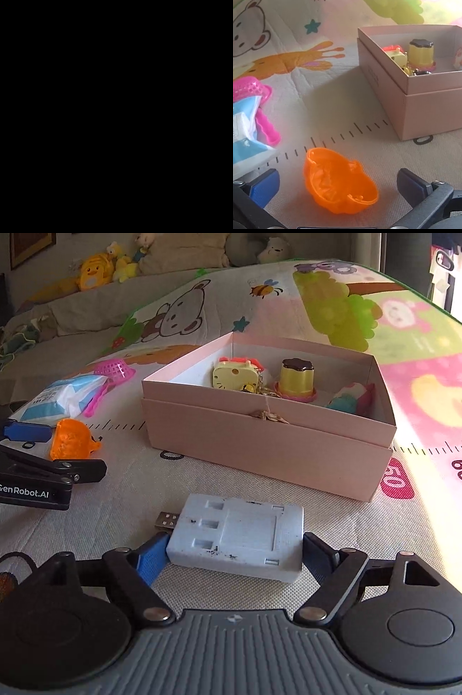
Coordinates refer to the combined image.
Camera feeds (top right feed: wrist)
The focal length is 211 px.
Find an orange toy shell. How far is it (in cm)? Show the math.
Position in the image: (336, 187)
Edge pixels: (303, 169), (377, 200)
Span in pixels = √((377 − 303)² + (200 − 169)²) = 80 px
True span ≈ 5.3 cm
Distance = focal length × true span / span in pixels = 211 × 5.3 / 80 = 14.0 cm
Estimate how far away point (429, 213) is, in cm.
7.0
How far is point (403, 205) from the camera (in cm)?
14.3
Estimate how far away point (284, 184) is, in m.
0.170
